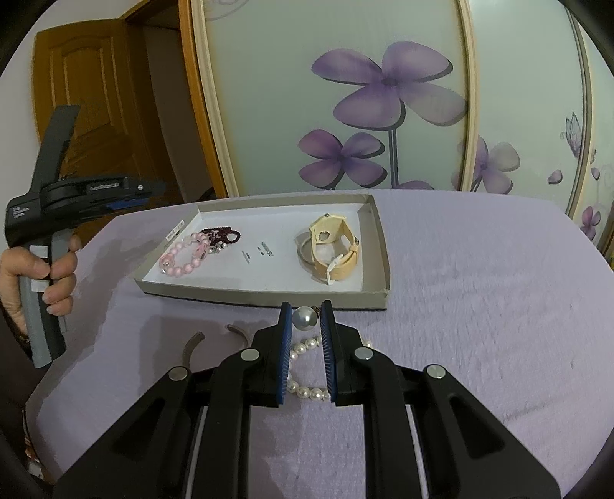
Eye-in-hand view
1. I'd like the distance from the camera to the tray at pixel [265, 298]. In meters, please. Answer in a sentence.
From where the picture was taken, the tray at pixel [265, 298] is about 0.211 meters away.
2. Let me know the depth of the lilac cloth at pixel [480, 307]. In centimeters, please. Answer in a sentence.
The lilac cloth at pixel [480, 307] sits 18.3 centimeters from the camera.
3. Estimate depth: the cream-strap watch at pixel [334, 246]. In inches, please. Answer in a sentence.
The range from the camera to the cream-strap watch at pixel [334, 246] is 11.3 inches.
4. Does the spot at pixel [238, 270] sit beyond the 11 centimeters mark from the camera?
Yep.
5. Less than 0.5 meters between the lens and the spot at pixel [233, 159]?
Nope.
